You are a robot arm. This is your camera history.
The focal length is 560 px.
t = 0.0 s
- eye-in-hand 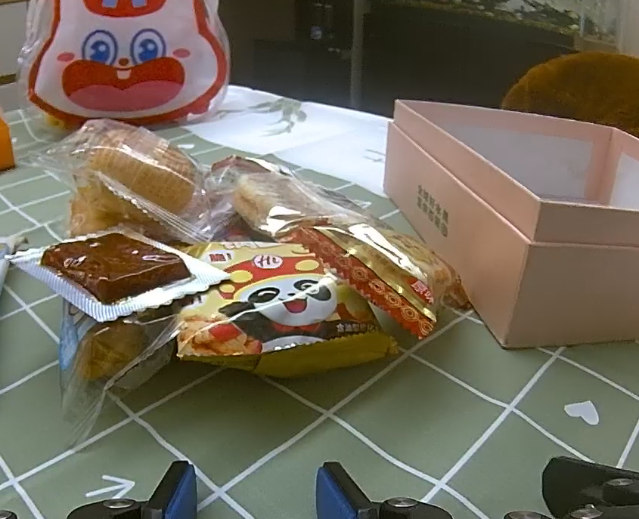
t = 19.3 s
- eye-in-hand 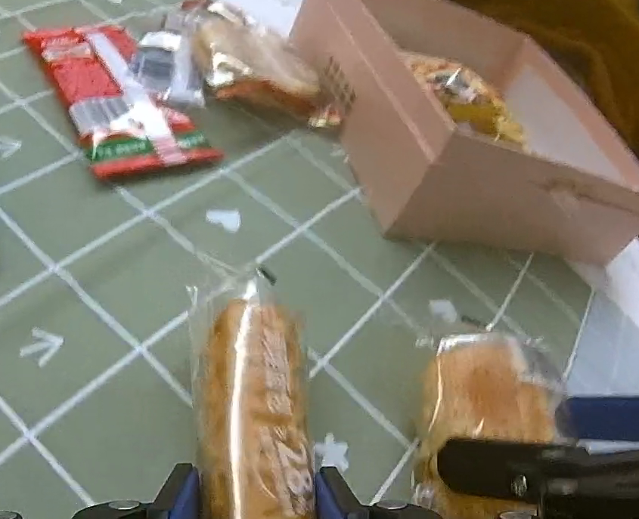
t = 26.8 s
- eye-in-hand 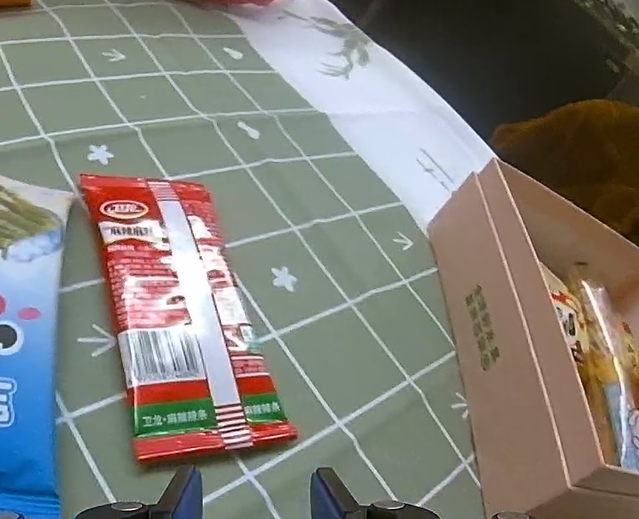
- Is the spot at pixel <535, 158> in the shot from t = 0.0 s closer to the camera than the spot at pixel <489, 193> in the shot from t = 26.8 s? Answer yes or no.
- No.
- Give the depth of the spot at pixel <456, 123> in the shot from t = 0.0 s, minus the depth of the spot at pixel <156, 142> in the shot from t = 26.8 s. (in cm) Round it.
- 10 centimetres.
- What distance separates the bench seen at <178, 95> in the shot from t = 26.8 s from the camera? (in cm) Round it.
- About 34 centimetres.
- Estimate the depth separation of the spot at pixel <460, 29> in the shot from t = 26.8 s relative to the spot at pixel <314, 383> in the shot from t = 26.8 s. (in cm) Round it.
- About 183 centimetres.
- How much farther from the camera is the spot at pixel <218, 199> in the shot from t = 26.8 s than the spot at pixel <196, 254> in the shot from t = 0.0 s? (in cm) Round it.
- 5 centimetres.
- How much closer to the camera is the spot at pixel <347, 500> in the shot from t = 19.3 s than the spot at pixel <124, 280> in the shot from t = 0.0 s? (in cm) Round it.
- 9 centimetres.
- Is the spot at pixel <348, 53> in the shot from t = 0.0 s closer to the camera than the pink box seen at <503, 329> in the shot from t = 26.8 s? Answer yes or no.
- No.
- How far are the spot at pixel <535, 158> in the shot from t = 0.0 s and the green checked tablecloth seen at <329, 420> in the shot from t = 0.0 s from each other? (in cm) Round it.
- About 31 centimetres.
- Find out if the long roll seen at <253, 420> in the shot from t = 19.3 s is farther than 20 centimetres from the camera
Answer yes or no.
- No.
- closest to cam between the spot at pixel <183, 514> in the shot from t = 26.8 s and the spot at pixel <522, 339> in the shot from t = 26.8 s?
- The spot at pixel <183, 514> in the shot from t = 26.8 s.
